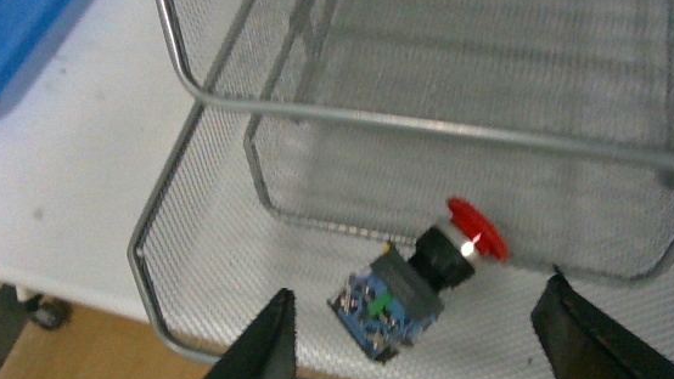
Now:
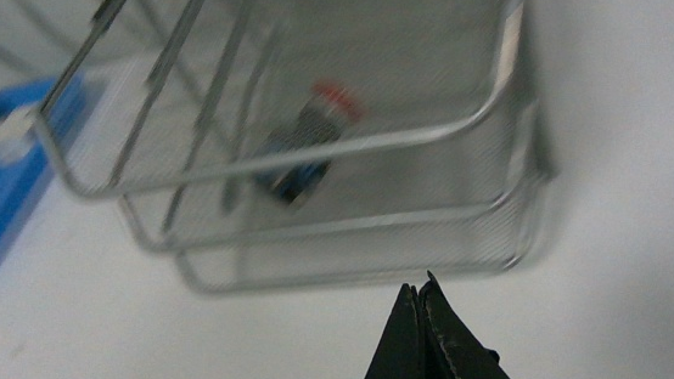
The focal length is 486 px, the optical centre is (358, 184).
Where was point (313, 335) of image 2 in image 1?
hidden
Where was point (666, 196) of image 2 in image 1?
out of view
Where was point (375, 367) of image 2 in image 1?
on the gripper
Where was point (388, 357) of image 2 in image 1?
on the gripper
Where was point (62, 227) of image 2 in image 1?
[93, 82]
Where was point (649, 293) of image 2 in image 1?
out of view
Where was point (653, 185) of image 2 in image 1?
out of view
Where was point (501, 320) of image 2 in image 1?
hidden
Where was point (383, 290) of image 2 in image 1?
hidden
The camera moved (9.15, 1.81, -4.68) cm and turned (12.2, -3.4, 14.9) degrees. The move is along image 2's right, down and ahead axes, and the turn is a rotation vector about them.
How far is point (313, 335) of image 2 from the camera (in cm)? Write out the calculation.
In image 1: hidden, so can't triangulate
Estimated depth ~ 34.4 cm
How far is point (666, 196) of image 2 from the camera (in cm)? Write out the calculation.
In image 1: out of view, so can't triangulate
Estimated depth ~ 32.2 cm
